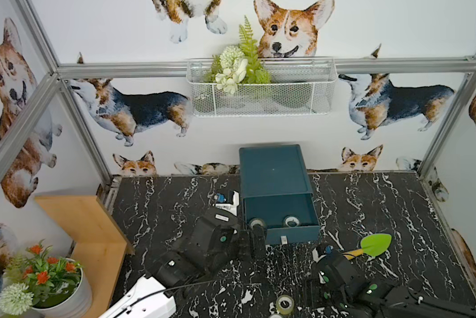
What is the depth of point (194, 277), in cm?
52.3
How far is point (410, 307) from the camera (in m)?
0.57
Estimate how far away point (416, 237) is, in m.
1.07
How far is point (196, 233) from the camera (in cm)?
54.9
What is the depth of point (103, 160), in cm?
119.3
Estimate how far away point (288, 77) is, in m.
0.94
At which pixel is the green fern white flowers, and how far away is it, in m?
(234, 66), 0.809 m
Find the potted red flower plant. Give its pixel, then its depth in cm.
(60, 289), 78.1 cm
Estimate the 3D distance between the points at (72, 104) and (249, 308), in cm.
79.6
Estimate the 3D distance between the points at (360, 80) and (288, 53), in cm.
23.9
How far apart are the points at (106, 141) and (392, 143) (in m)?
1.00
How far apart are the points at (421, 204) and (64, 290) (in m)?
1.11
